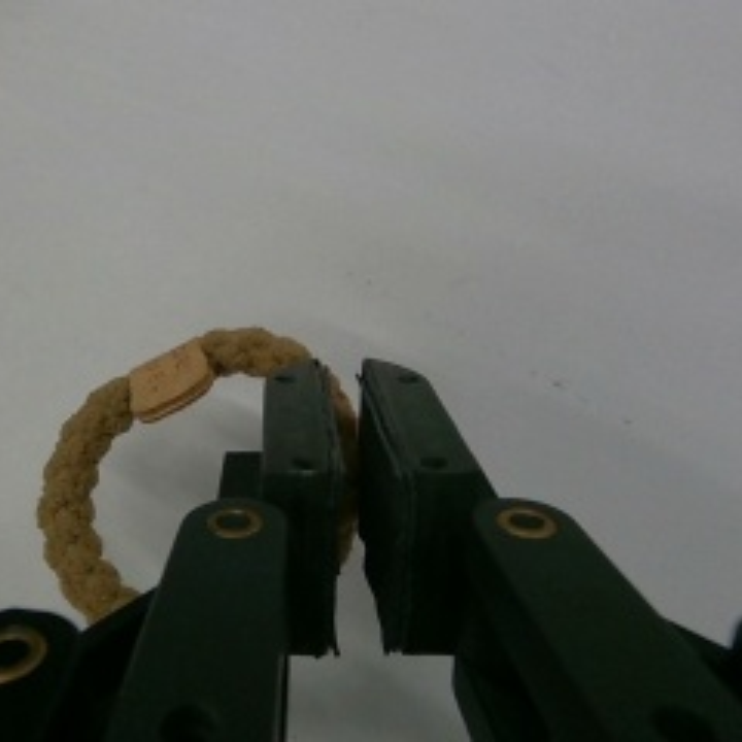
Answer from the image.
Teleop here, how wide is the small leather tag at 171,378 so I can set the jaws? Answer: Roughly 1.3 centimetres
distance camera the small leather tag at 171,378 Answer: Roughly 9.9 centimetres
